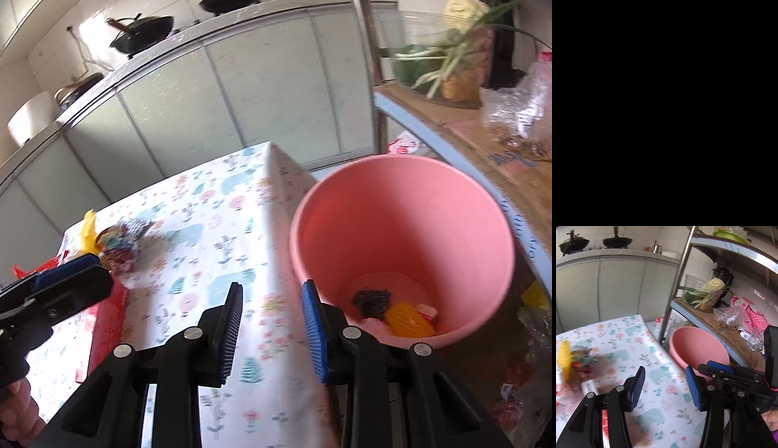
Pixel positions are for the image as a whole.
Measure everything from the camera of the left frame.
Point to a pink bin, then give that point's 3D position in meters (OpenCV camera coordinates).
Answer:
(403, 242), at (0.198, 0.028, 0.334)

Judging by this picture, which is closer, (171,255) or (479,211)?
(479,211)

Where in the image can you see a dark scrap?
(371, 300)

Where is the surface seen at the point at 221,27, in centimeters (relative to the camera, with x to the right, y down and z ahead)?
(-18.6, -68.4, 61.3)

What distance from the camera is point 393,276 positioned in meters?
0.35

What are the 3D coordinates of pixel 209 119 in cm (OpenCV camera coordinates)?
(-26.6, -41.8, 87.0)

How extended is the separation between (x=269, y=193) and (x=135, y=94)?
0.85m

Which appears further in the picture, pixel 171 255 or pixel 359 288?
pixel 359 288

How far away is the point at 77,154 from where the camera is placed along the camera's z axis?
0.83 m

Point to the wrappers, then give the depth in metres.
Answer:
(123,242), 0.255 metres

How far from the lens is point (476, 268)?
20.6cm

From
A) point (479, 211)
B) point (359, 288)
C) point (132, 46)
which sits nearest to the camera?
point (479, 211)

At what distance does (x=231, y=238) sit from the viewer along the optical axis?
26.5 cm

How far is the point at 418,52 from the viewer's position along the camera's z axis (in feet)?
0.84

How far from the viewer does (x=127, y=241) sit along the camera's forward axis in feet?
0.84

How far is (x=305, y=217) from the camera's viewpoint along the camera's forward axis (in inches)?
9.41

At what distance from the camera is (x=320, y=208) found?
10.31 inches

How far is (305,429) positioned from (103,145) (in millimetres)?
1196

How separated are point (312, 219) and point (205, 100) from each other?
0.80m

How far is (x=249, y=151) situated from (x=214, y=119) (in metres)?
0.62
